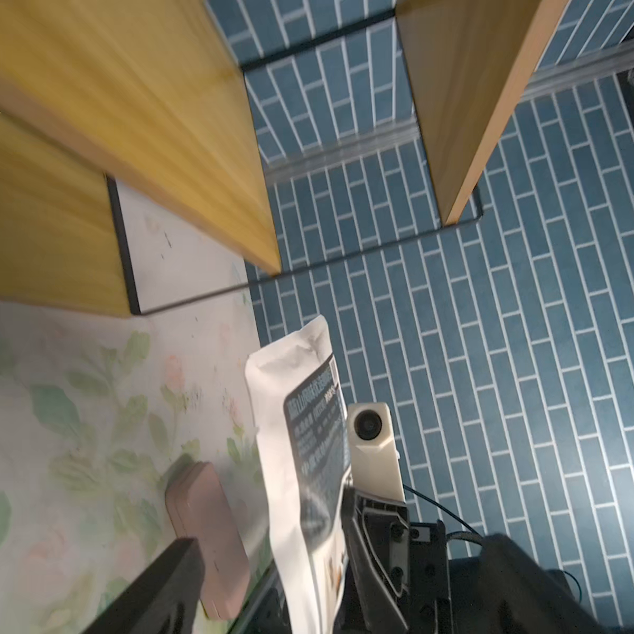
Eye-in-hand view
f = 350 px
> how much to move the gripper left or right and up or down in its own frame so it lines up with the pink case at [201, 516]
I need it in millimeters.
151 mm left; 248 mm down.
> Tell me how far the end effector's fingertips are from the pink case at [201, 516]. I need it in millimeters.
354 mm.
